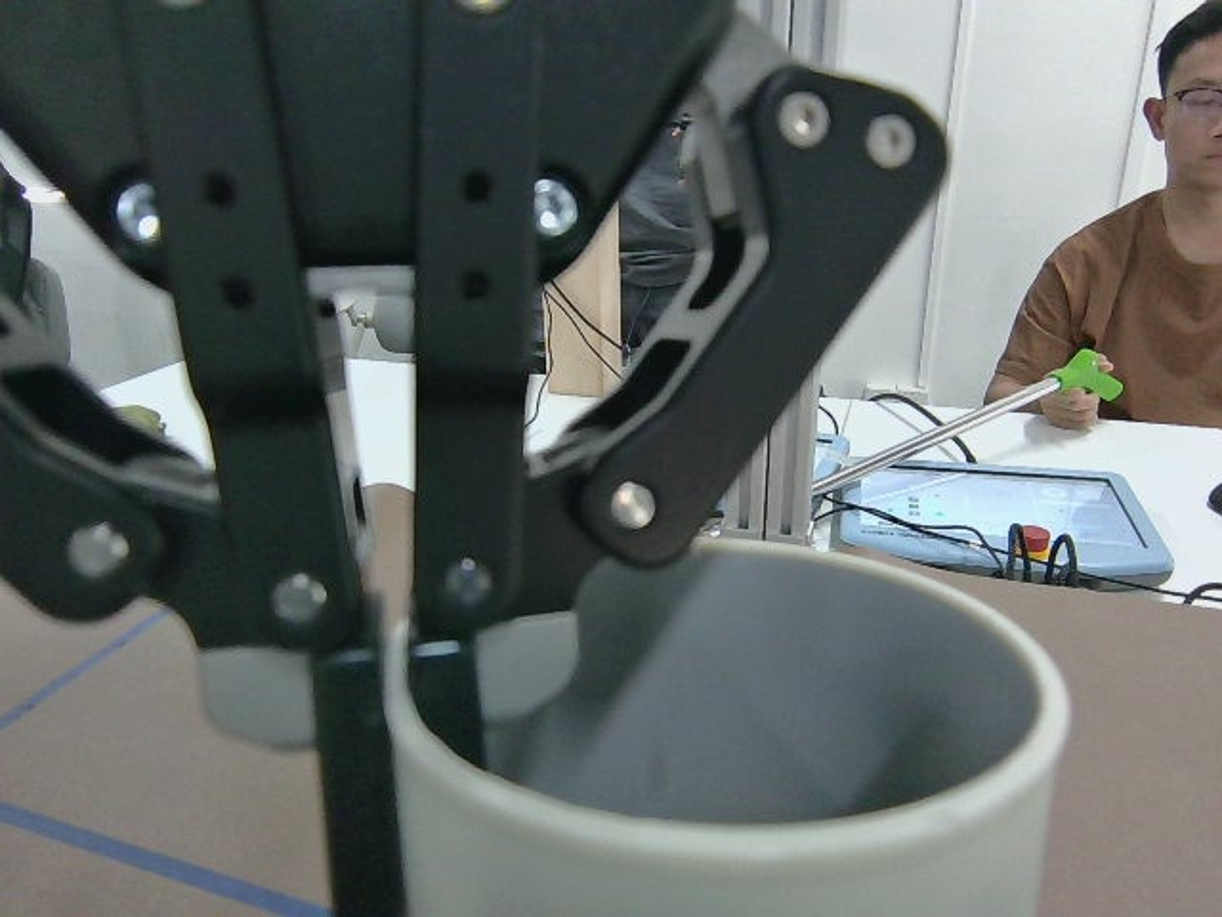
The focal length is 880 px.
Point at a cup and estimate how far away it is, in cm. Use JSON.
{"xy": [774, 730], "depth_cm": 14.6}
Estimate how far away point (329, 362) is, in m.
0.09
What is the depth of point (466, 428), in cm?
9.2
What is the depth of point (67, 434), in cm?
9.8
